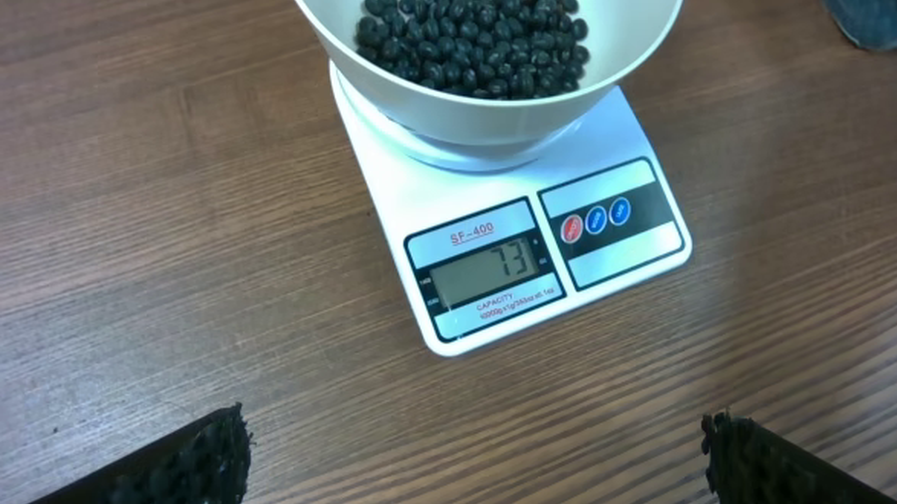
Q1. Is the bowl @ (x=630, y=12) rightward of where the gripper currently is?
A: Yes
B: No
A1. A: Yes

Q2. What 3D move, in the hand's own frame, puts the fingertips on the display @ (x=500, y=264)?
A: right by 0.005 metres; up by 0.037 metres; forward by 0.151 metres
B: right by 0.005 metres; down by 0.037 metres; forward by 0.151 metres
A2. B: right by 0.005 metres; down by 0.037 metres; forward by 0.151 metres

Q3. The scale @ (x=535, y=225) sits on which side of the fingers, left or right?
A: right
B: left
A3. A: right

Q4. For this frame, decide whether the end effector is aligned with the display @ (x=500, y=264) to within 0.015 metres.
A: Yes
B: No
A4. B: No

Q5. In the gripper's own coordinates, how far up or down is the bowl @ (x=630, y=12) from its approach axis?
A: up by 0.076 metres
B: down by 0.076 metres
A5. A: up by 0.076 metres

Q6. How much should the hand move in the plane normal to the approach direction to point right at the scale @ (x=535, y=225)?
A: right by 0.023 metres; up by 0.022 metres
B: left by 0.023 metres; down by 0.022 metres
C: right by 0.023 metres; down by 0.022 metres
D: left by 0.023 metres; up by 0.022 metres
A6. C: right by 0.023 metres; down by 0.022 metres

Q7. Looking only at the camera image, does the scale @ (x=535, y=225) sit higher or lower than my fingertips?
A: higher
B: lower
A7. A: higher

